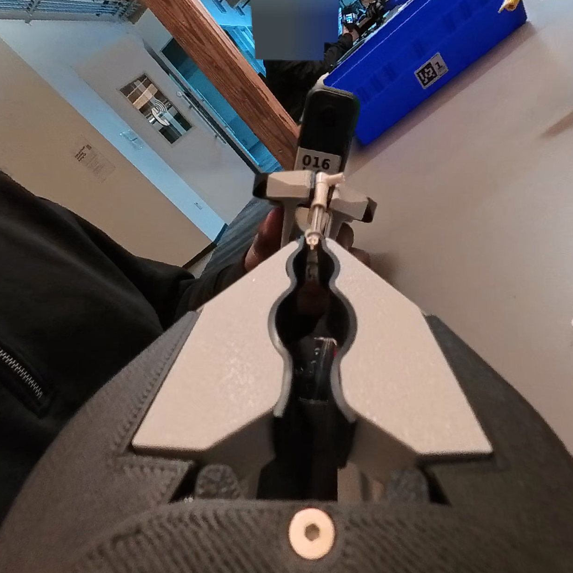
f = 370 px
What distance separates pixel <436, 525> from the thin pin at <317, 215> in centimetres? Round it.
14 centimeters
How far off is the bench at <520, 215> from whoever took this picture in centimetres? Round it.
23 centimeters
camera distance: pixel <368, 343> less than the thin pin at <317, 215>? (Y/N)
Y
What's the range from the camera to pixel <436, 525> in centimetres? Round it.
5 centimeters
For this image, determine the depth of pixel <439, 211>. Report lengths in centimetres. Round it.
30 centimeters
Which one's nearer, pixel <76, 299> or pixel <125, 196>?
pixel <76, 299>
